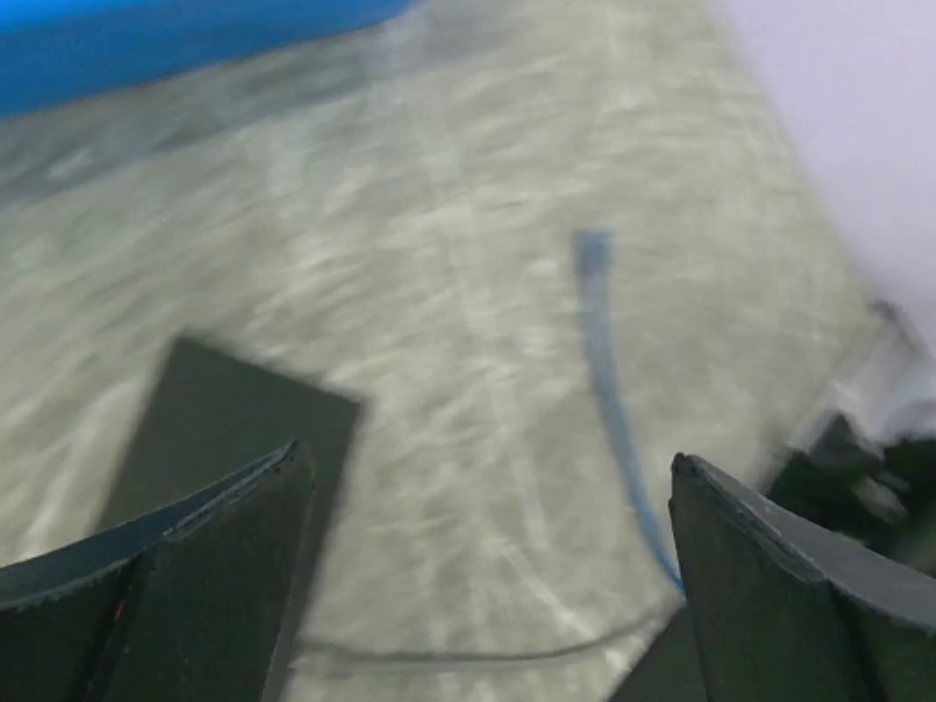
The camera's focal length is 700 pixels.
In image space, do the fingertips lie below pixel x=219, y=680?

no

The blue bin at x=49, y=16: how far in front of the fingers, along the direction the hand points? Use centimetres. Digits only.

15.4

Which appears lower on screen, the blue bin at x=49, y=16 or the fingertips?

the fingertips

